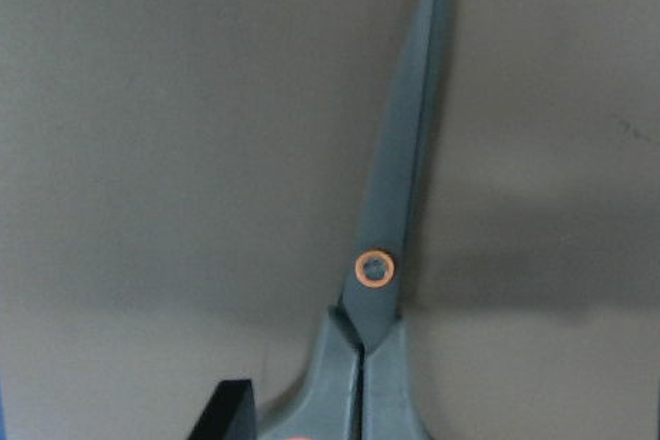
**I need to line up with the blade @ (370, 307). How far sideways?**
Should be 2.1 centimeters to the left.

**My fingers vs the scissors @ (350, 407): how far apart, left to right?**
Maybe 2.7 centimeters to the left.

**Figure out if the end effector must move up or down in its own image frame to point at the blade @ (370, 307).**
Should be up.

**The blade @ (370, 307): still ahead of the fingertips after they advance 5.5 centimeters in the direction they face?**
no

